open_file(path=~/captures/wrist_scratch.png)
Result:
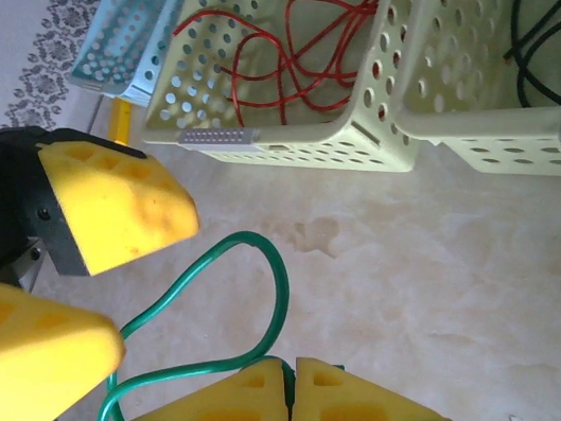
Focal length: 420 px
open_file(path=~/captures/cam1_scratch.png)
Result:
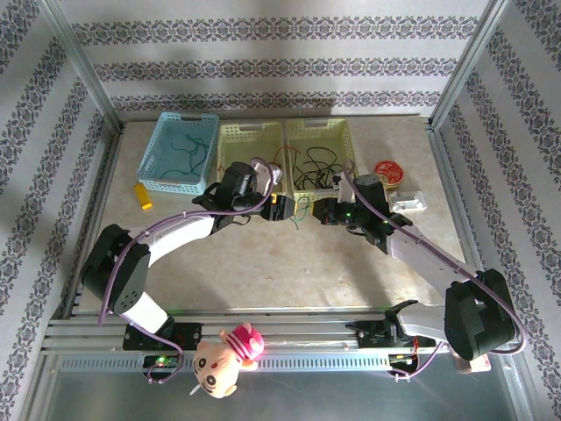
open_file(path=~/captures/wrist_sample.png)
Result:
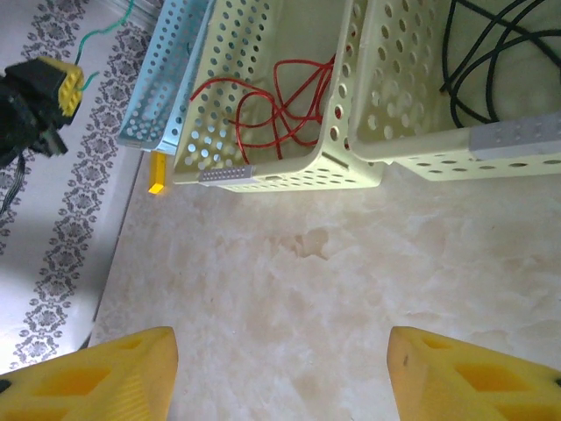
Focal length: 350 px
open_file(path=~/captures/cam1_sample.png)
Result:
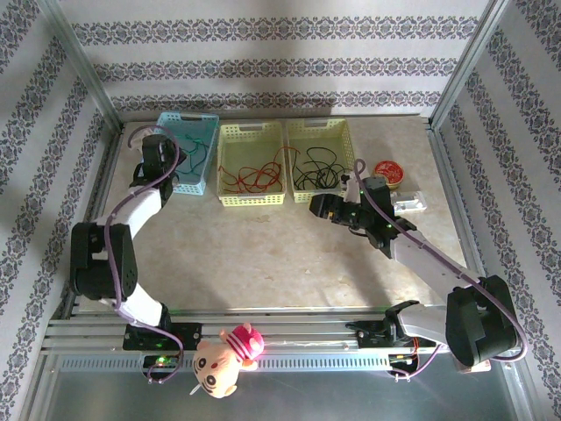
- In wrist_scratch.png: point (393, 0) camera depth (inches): 7.8
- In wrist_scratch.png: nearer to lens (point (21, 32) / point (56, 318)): point (56, 318)
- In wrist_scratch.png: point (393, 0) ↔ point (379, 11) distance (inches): 0.3
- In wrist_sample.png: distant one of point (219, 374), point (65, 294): point (65, 294)
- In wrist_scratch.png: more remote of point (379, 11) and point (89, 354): point (379, 11)
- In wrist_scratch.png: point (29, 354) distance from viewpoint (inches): 3.5
